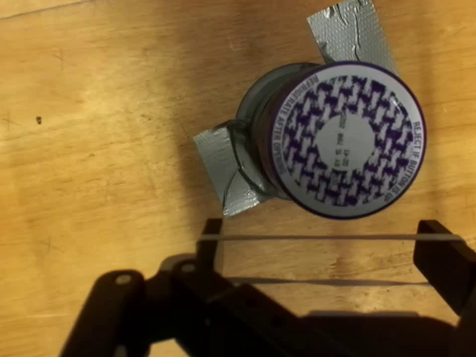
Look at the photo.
gripper opening for the lid:
64 millimeters
